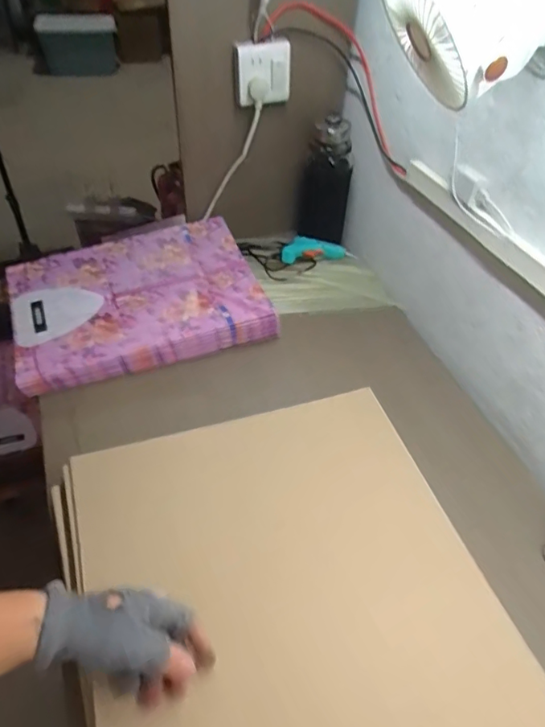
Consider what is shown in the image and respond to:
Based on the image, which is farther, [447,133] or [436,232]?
[436,232]

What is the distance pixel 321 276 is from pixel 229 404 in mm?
304

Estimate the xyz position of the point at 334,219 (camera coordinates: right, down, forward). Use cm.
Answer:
(12.1, -27.9, 100.6)

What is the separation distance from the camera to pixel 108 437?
72.6 centimetres

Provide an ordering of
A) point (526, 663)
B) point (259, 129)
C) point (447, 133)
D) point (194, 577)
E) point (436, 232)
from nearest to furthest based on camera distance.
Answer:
point (526, 663) → point (194, 577) → point (447, 133) → point (436, 232) → point (259, 129)

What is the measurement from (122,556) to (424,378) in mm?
516

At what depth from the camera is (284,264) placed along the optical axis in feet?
3.088

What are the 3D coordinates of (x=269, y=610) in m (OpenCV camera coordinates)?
(-0.003, 0.291, 0.613)

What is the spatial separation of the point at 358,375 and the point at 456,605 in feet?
1.283

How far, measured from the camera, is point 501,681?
1.761 feet

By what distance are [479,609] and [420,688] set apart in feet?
0.343

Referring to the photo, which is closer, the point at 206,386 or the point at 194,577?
the point at 194,577

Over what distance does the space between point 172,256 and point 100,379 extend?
259 mm

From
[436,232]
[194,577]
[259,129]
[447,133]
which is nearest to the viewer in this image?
[194,577]

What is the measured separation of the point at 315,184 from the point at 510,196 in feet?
1.262

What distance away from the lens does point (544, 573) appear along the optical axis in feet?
2.126

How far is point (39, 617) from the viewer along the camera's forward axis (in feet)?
1.280

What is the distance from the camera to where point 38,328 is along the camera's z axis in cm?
82.5

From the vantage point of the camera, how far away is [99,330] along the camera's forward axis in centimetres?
80.4

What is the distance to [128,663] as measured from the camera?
411mm

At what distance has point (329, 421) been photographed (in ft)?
2.120

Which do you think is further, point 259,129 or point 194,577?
point 259,129

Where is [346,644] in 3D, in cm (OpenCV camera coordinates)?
(8.3, 31.9, 59.0)
